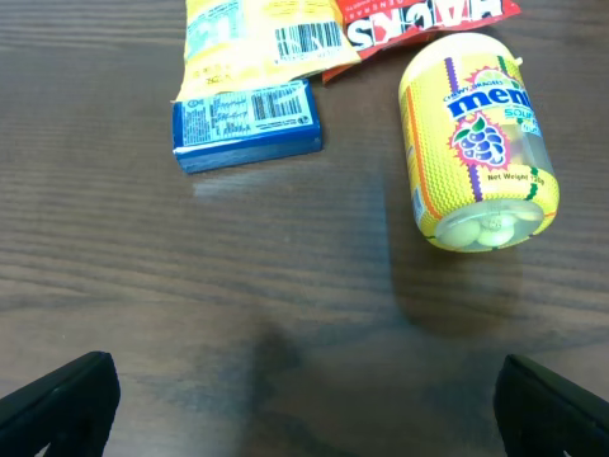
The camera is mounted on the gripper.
> Left or right of the gripper: the red snack packet at (x=385, y=23)?
Right
> Robot, how far up or down in your own frame do you need to shift to line up with the red snack packet at (x=385, y=23)? Measure in m.
0.075 metres up
> Does the extended centerline of the gripper come within 0.05 metres of the yellow packet at (x=261, y=43)? Answer yes or no.
No
> To line the hand up with the blue Oreo pack, how far left or right, and how far up or down? Measure in m.
0.029 metres to the left / 0.026 metres up
> How much more must the gripper move forward for its fingers to be level with the red snack packet at (x=385, y=23)? Measure in m.
0.201 metres
> How far is the blue Oreo pack beyond where the jaws currently end, along the gripper axis? Measure in m.
0.145 metres
> From the tips of the fingers, how far forward along the approach axis is the yellow packet at (x=261, y=43)? Measure in m.
0.186 metres
